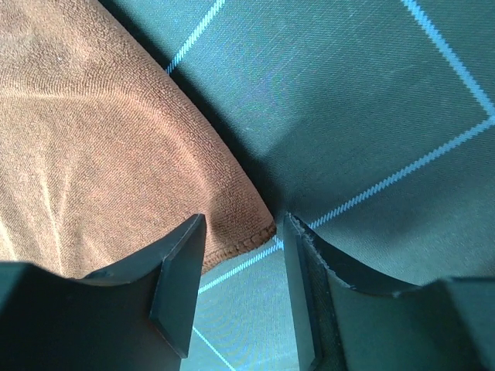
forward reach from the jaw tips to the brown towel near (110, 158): 47 mm
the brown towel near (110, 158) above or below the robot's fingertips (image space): above
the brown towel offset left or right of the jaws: 81 mm to the left
